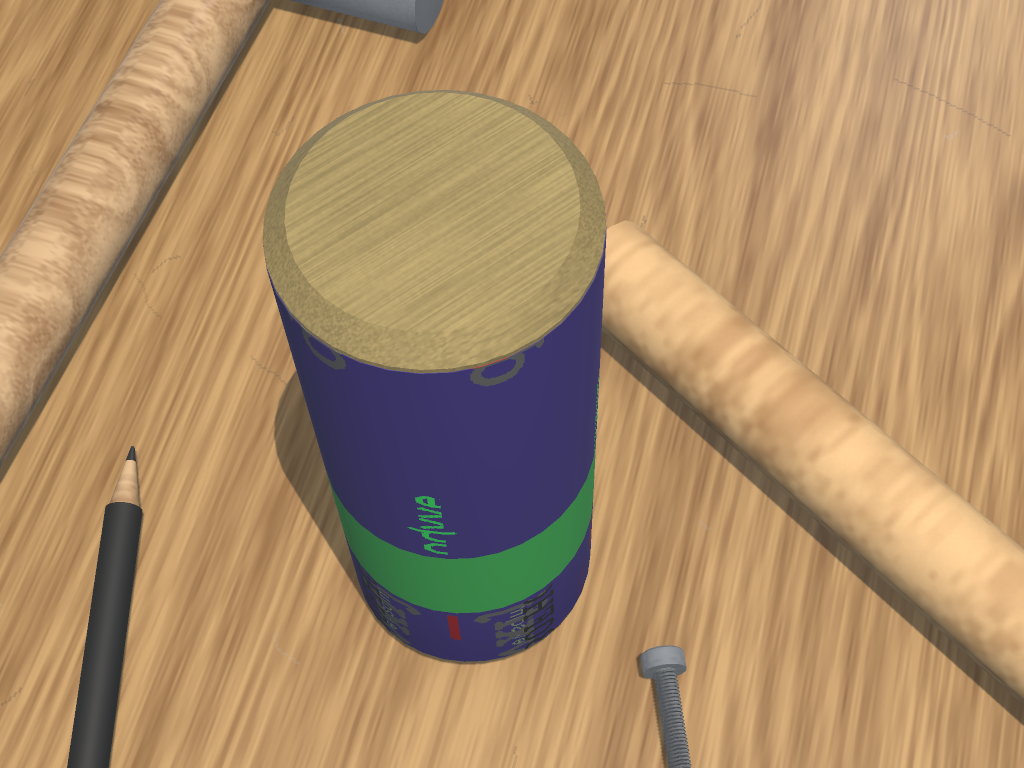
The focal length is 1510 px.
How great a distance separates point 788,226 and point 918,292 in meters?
0.04

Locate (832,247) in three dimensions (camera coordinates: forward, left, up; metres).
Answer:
(0.386, -0.082, 0.035)

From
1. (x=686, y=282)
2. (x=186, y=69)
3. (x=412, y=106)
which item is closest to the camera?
(x=412, y=106)

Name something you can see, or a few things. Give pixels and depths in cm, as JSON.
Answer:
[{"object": "bolt", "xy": [669, 699], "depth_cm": 32.1}]

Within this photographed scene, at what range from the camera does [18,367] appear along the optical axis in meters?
0.35

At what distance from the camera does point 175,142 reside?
0.39m

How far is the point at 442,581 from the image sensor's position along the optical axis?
0.29 meters

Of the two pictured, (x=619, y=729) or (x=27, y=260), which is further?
(x=27, y=260)

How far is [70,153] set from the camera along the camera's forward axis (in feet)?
1.24

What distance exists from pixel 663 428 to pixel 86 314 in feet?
0.47

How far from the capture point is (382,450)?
0.805 feet

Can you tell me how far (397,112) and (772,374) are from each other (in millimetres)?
132

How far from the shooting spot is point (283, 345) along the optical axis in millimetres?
375

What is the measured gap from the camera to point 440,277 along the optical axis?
223 millimetres

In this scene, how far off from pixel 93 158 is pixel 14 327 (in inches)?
1.96

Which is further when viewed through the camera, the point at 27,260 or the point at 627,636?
the point at 27,260

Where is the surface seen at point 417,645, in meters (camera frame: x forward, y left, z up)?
(0.326, 0.020, -0.057)

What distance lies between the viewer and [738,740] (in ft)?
1.06
